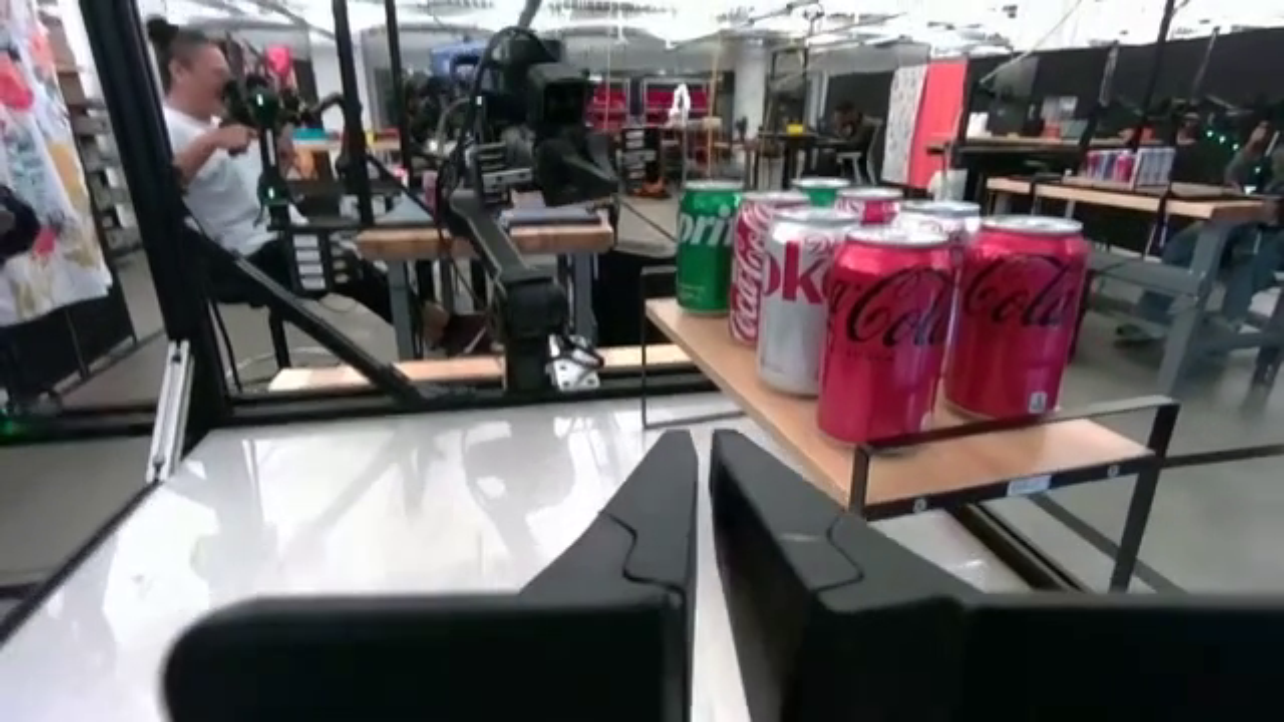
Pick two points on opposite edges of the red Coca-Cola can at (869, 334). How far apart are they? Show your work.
Actual span ≈ 6.1 cm
Opposite edges: (828, 331), (944, 340)
Span in the image = √((944 − 828)² + (340 − 331)²) = 116 px
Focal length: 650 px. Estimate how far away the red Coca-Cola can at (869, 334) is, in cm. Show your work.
Depth = focal length × actual span ÷ span in the image = 650 × 6.1 ÷ 116 = 34.2 cm
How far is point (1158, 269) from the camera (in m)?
2.94
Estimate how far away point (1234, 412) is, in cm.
265.5
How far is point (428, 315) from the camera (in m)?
2.67
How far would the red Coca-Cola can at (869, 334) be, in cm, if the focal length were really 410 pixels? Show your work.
Depth = focal length × actual span ÷ span in the image = 410 × 6.1 ÷ 116 = 21.6 cm
